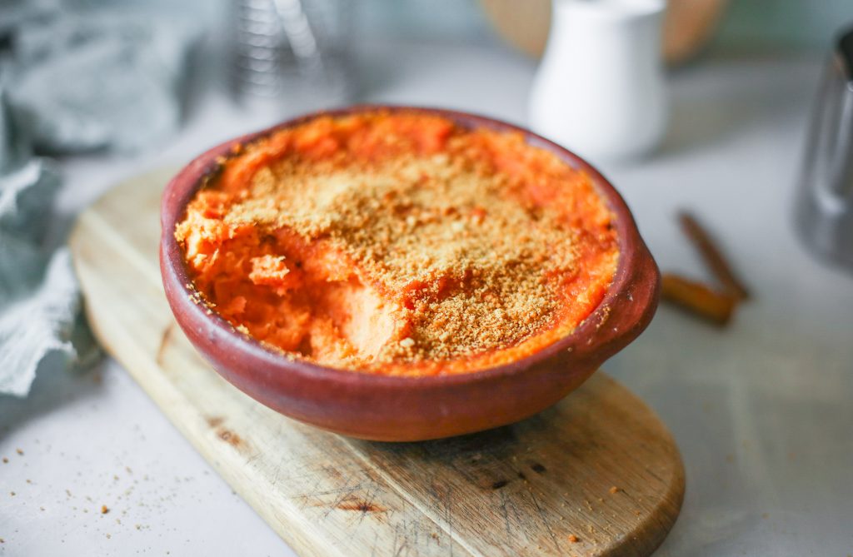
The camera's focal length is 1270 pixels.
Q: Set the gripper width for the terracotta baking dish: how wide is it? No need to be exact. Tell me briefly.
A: Looks like 150 millimeters.
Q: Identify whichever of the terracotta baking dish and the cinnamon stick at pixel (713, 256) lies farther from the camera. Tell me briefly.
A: Looks like the cinnamon stick.
